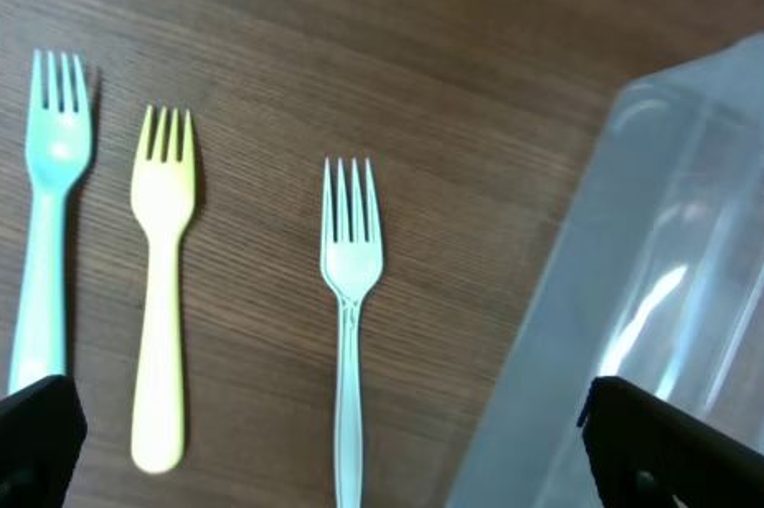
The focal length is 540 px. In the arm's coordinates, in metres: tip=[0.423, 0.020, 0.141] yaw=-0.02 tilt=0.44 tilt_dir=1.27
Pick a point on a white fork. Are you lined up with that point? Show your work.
White fork: at (353, 243)
Going straight down, the gripper lands at: (293, 274)
Gap right in the image ≈ 0.027 m
Gap up in the image ≈ 0.015 m
Image right, in the arm's axes = (cos(yaw), sin(yaw)) = (cos(-0.02), sin(-0.02)) = (1.000, -0.020)
Image up, in the arm's axes = (-sin(yaw), cos(yaw)) = (0.020, 1.000)
Move = gap right × image right + gap up × image up = 0.027 × (1.000, -0.020) + 0.015 × (0.020, 1.000) = (0.027, 0.014) m
Target = tip + move = (0.423, 0.020) + (0.027, 0.014) = (0.450, 0.034) m
Distance to move = √(0.027² + 0.014²) = 0.030 m
Lined up (within 0.02 m)? 0.030 ≥ 0.02, so no
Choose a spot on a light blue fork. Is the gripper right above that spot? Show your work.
Light blue fork: at (60, 142)
Going straight down, the gripper lands at: (293, 274)
Gap right in the image ≈ -0.097 m
Gap up in the image ≈ 0.057 m
Image right, in the arm's axes = (cos(yaw), sin(yaw)) = (cos(-0.02), sin(-0.02)) = (1.000, -0.020)
Image up, in the arm's axes = (-sin(yaw), cos(yaw)) = (0.020, 1.000)
Move = gap right × image right + gap up × image up = -0.097 × (1.000, -0.020) + 0.057 × (0.020, 1.000) = (-0.096, 0.059) m
Target = tip + move = (0.423, 0.020) + (-0.096, 0.059) = (0.327, 0.079) m
Distance to move = √((-0.096)² + 0.059²) = 0.113 m
Lined up (within 0.02 m)? 0.113 ≥ 0.02, so no
